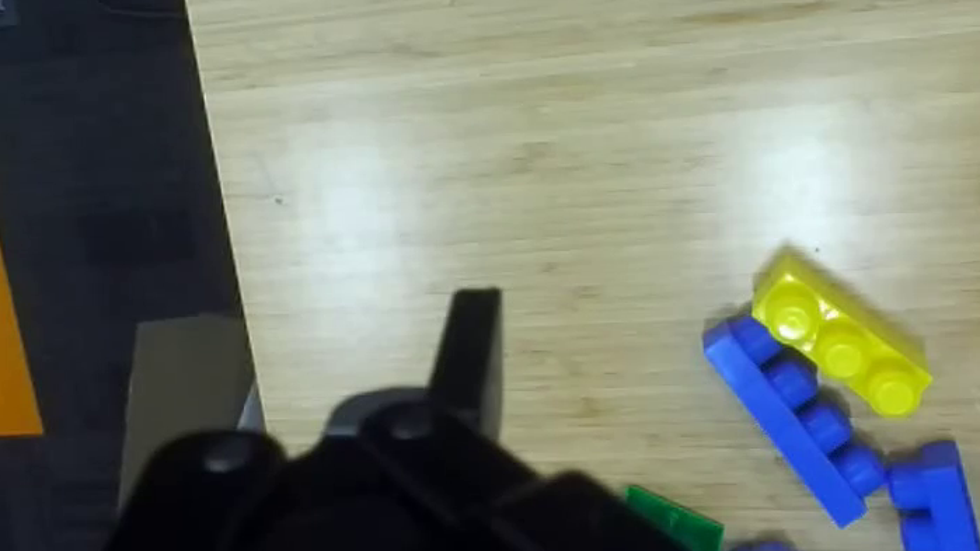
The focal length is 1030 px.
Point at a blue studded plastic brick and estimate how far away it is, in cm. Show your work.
Location: (767, 375)
Opposite edges: (728, 321), (863, 495)
Apparent size = √((863 − 728)² + (495 − 321)²) = 220 px
Actual size ≈ 11.8 cm
Distance = focal length × actual size ÷ apparent size = 1030 × 11.8 ÷ 220 = 55.2 cm
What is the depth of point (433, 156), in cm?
60.7
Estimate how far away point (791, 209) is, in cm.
57.0
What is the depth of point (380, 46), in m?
0.60
